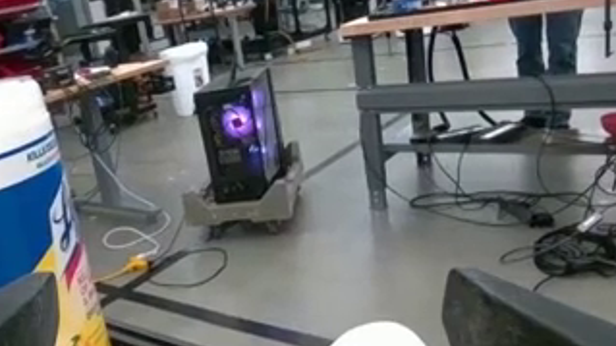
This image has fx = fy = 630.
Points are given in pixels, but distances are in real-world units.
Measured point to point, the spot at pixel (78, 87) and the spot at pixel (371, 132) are 1.18 meters apart.
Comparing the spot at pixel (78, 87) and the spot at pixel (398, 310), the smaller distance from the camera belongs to the spot at pixel (398, 310).
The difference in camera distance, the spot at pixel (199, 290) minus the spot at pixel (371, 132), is -0.43 meters.
